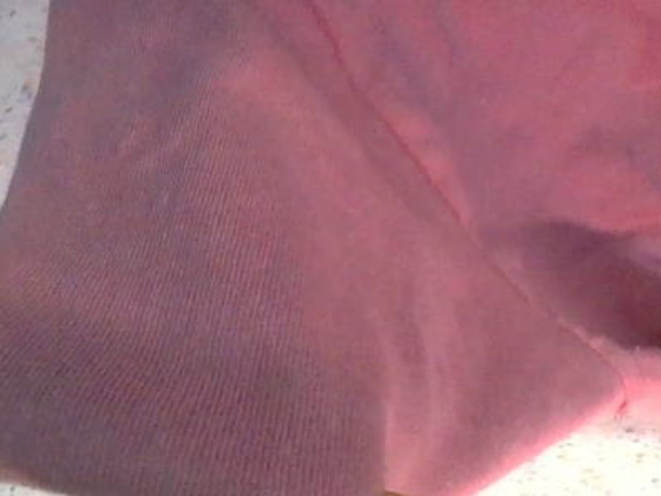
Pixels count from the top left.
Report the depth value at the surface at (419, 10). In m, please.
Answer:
0.224 m.
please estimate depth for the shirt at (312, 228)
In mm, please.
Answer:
It's roughly 116 mm from the lens.
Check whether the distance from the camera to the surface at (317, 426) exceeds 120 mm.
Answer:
No.
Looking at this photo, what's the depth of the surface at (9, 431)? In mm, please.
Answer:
The depth is 81 mm.
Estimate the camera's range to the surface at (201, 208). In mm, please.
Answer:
106 mm or so.
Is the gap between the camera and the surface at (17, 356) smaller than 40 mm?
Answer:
No.
